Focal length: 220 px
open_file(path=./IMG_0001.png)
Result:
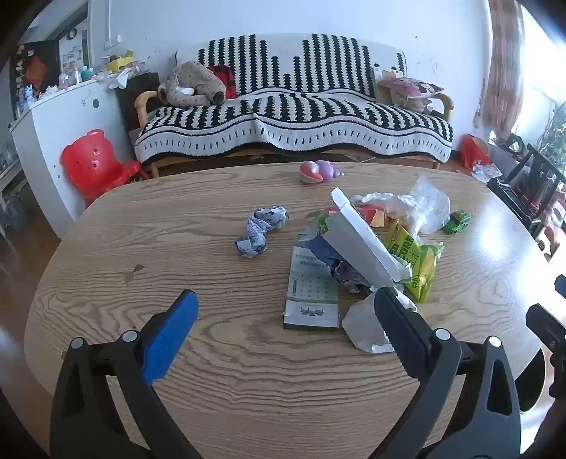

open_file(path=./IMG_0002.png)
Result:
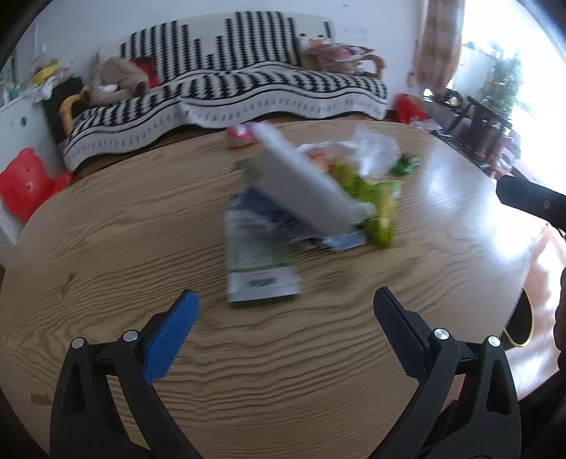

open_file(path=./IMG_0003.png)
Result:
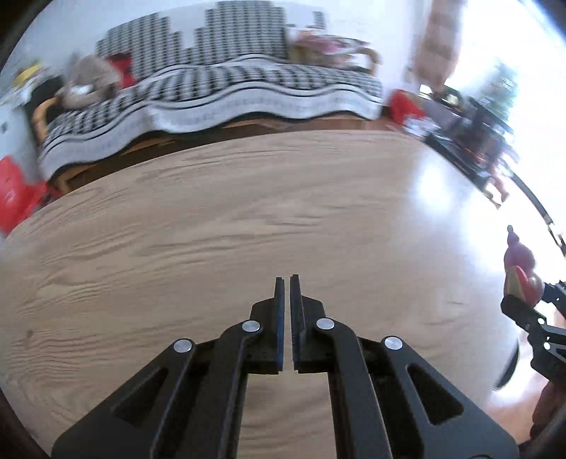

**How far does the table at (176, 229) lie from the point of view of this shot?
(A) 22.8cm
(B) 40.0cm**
(A) 22.8cm

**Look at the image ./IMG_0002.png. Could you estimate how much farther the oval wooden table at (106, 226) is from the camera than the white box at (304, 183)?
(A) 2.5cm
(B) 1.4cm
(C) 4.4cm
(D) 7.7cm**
(D) 7.7cm

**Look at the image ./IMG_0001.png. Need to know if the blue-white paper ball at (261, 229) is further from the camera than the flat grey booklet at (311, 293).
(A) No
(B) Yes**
(B) Yes

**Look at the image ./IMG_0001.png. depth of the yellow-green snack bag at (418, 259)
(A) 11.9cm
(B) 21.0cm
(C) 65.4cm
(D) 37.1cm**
(B) 21.0cm

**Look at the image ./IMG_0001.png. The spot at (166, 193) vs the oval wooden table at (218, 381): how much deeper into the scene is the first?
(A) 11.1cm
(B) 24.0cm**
(B) 24.0cm

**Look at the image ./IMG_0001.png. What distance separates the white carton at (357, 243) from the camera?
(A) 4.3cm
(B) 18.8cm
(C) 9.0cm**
(B) 18.8cm

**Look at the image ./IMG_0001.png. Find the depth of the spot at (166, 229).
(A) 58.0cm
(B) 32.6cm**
(B) 32.6cm

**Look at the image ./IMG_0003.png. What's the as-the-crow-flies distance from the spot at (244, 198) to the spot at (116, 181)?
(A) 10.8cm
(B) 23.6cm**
(B) 23.6cm

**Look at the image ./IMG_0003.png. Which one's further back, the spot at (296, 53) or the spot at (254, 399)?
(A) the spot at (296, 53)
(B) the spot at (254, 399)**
(A) the spot at (296, 53)

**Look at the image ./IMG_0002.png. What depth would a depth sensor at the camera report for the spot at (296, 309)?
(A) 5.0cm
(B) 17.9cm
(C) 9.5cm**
(B) 17.9cm

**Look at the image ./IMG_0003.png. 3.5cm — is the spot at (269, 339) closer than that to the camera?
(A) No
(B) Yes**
(A) No

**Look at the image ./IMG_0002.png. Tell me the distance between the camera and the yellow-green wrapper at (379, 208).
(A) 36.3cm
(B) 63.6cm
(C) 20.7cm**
(C) 20.7cm

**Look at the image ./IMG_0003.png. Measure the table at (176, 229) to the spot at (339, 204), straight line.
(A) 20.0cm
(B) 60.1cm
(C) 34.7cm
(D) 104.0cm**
(A) 20.0cm

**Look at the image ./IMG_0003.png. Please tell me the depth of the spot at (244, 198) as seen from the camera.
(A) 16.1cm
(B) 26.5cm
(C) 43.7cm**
(B) 26.5cm

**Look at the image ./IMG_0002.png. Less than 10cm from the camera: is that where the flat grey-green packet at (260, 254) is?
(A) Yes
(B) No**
(B) No

